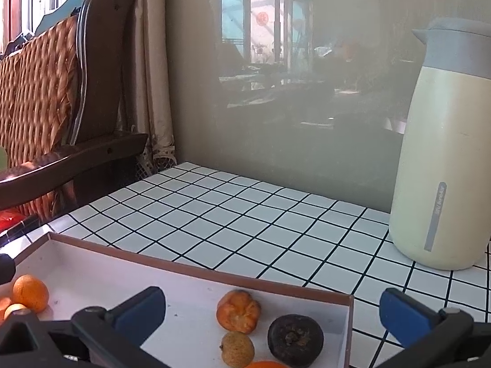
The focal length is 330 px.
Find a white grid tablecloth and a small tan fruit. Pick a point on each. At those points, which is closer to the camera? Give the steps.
White grid tablecloth: at (264, 217), depth ≈ 45.4 cm
Small tan fruit: at (237, 349), depth ≈ 22.7 cm
Comparison: 22.7 < 45.4
Closer to the camera: small tan fruit
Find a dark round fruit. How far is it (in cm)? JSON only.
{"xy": [295, 340], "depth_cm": 23.3}
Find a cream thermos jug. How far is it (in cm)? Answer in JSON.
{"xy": [458, 150], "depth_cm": 28.6}
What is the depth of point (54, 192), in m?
0.561
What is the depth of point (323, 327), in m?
0.253
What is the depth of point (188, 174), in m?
0.598
